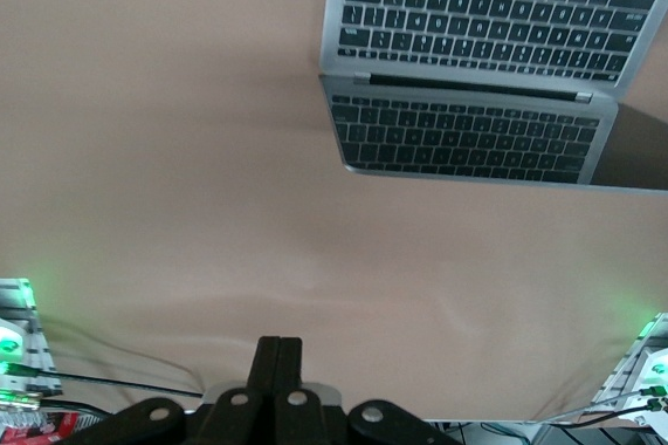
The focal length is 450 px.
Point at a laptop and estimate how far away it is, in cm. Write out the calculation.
Position in the image: (489, 32)
Edges: (322, 45), (649, 45)
Apparent size = 649 - 322 = 327 px
Physical size: about 30.2 cm
Depth = focal length * physical size / apparent size = 450 * 30.2 / 327 = 41.6 cm
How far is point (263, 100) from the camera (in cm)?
42.7
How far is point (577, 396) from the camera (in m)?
0.706
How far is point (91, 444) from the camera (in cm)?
9.7
